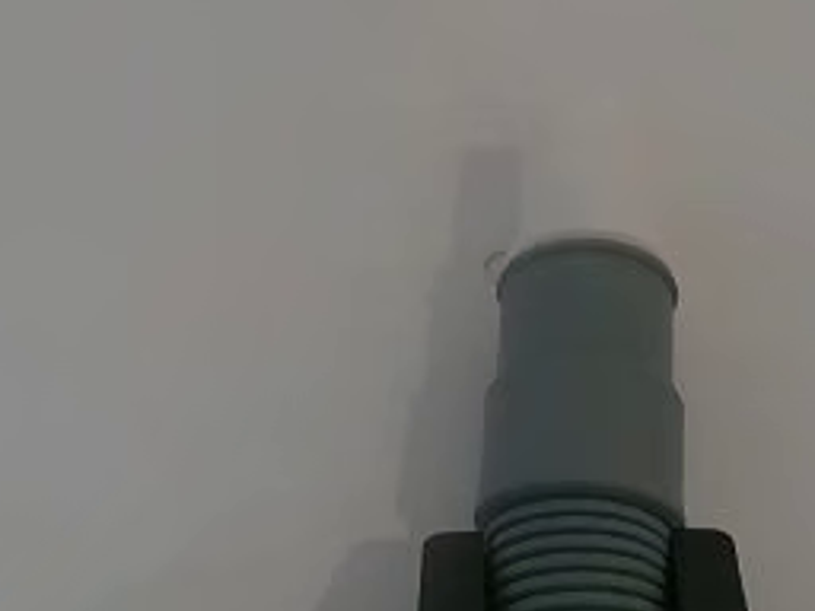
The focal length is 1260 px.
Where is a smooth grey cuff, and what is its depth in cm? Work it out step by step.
Position in the image: (590, 348)
Endpoints: (495, 380), (673, 380)
Size in pixels = 673 - 495 = 178 px
Physical size ≈ 2.3 cm
Depth = focal length × physical size / size in pixels = 1260 × 2.3 / 178 = 16.3 cm
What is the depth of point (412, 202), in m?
0.194
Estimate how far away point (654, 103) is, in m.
0.202
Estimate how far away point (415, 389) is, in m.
0.180
